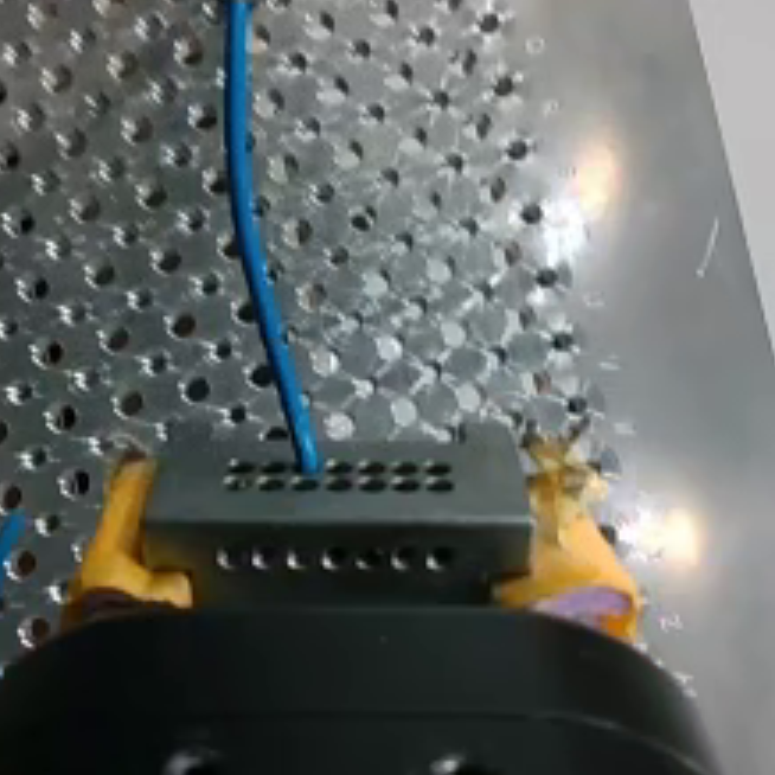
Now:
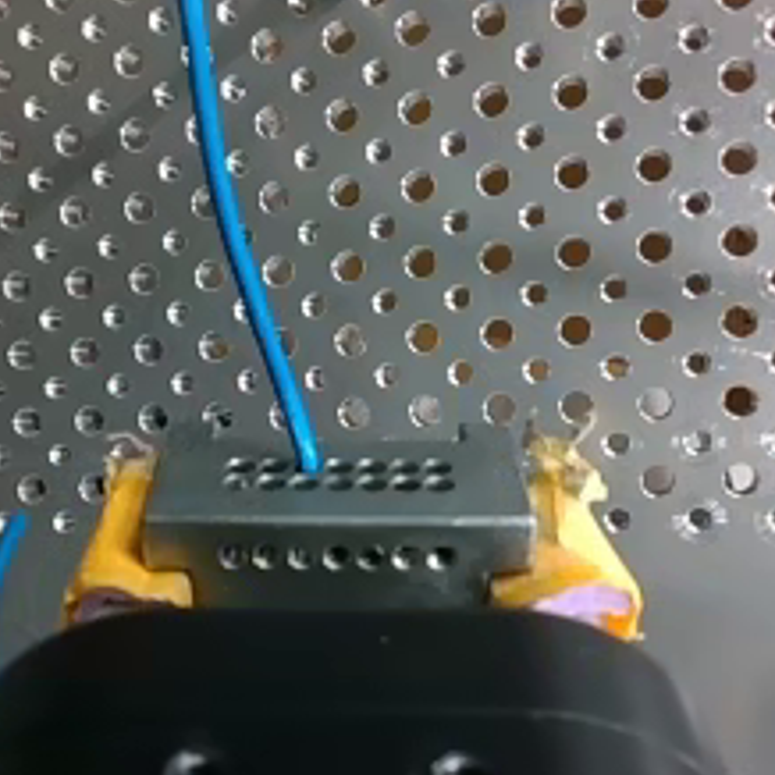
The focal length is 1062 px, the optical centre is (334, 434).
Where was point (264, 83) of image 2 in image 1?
out of view
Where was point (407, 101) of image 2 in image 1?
out of view
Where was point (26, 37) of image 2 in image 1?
out of view
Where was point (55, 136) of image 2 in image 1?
out of view
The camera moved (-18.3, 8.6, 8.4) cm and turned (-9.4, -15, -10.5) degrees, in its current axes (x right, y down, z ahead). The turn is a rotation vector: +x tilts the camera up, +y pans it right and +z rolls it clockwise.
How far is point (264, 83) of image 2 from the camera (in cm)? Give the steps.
In image 1: out of view, so can't triangulate
Depth ≈ 28.9 cm
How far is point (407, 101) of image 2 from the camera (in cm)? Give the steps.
In image 1: out of view, so can't triangulate
Depth ≈ 28.2 cm
